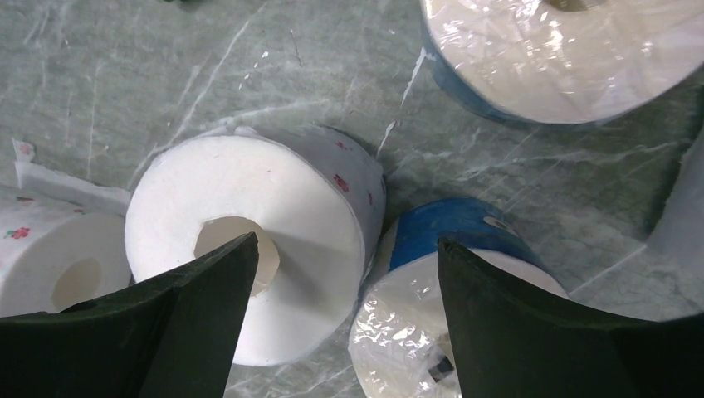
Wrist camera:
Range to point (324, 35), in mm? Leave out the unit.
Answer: 241
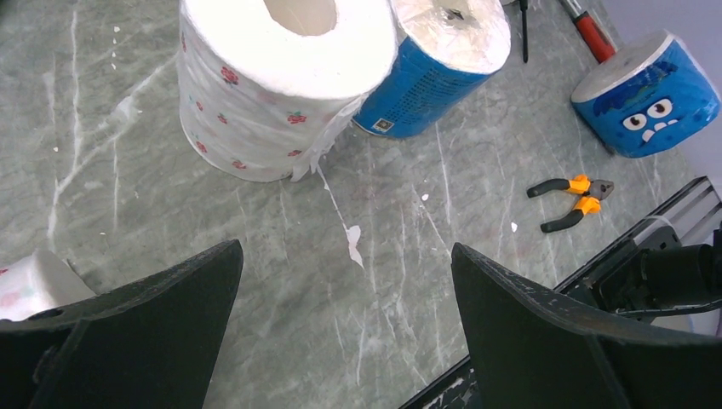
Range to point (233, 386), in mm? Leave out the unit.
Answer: 223
